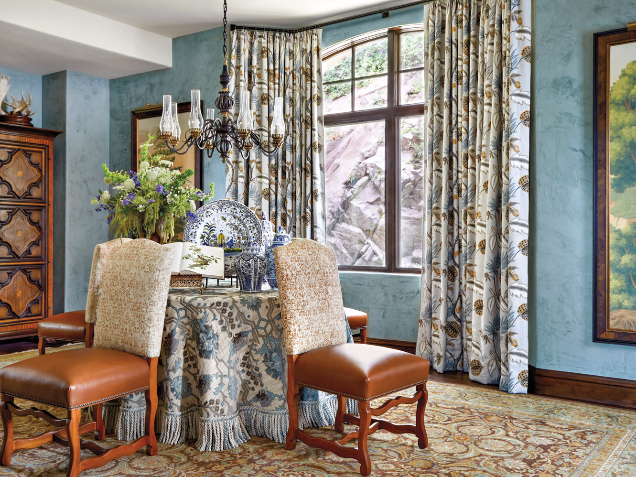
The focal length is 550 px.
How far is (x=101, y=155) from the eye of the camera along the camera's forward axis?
253 inches

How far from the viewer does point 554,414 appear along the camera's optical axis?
3.45 metres

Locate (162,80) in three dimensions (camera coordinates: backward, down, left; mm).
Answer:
(-6011, -1737, 1709)

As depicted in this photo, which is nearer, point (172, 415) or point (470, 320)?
point (172, 415)

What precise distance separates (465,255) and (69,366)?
3.13 m

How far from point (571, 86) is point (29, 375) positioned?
3.72 metres

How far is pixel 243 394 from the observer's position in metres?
2.98

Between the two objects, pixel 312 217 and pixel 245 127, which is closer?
pixel 245 127

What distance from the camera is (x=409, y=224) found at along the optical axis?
5.18m

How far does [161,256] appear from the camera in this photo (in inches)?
107

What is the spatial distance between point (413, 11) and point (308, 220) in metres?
2.12

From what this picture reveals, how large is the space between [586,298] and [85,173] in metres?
5.30

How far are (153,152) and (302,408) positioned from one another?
3.95 metres

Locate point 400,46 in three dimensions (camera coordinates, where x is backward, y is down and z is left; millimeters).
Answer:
(-5198, -1808, -776)

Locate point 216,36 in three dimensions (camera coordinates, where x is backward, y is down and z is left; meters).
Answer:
(-5.57, -2.06, 1.04)

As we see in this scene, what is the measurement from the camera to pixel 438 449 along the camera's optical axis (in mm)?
2836

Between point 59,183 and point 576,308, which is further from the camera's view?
point 59,183

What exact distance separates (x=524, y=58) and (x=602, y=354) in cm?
214

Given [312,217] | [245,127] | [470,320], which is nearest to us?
[245,127]

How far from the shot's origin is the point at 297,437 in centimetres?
278

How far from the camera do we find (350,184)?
5.47 metres

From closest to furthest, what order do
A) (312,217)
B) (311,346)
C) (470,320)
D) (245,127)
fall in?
(311,346)
(245,127)
(470,320)
(312,217)

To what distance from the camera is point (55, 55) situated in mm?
5521
